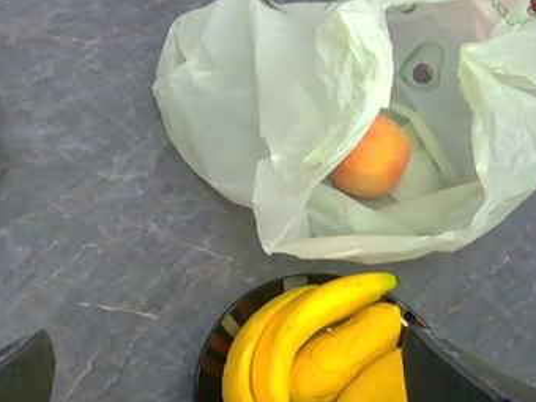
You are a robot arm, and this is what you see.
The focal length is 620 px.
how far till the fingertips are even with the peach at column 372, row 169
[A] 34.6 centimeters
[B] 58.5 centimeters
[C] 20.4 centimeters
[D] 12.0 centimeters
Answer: [A]
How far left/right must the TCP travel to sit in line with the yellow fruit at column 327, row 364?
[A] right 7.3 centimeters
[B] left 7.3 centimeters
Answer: [A]
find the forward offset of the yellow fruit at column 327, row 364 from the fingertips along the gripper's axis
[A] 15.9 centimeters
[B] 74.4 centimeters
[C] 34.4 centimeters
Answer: [A]
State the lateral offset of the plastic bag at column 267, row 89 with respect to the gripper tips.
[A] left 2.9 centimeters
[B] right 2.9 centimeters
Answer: [B]
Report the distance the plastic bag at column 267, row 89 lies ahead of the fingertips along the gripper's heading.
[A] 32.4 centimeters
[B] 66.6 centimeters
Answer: [A]
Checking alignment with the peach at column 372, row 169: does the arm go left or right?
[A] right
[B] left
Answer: [A]
